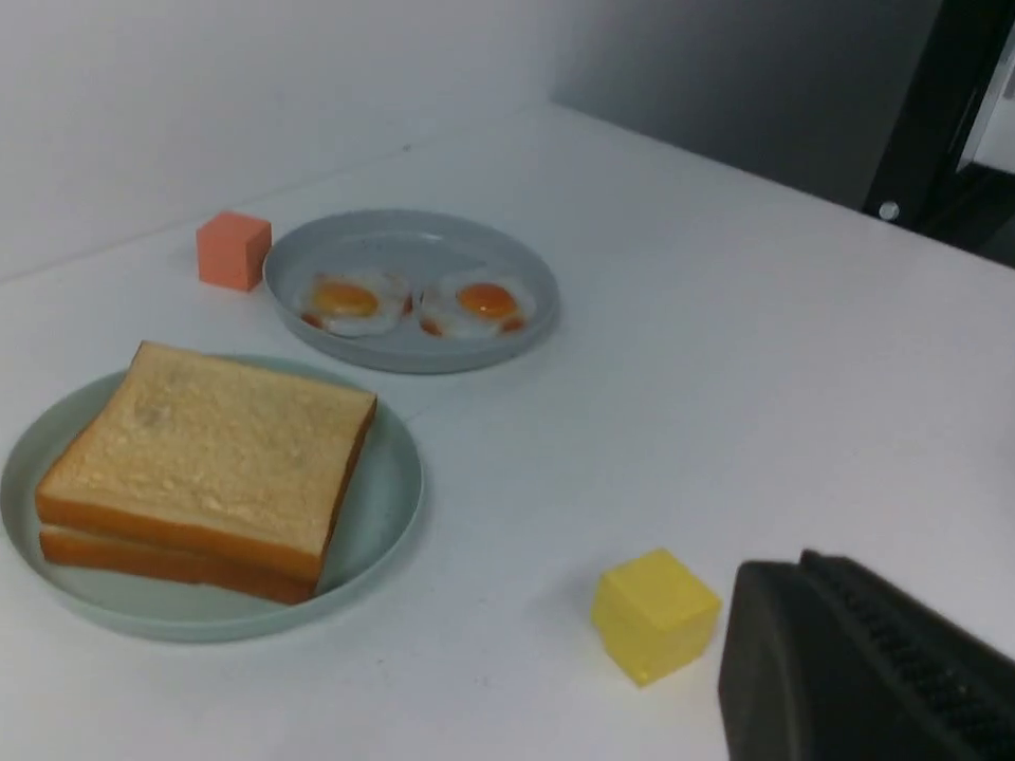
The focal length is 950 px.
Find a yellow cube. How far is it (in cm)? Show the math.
Pixel: (653, 616)
Endpoints: (629, 560), (684, 665)
Size in the image = √((684 - 629)² + (665 - 560)²) = 119 px
Physical size ≈ 4.6 cm
Distance = focal length × physical size / size in the image = 950 × 4.6 / 119 = 36.7 cm
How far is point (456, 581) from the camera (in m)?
0.418
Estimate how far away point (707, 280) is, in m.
0.674
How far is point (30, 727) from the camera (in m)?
0.342
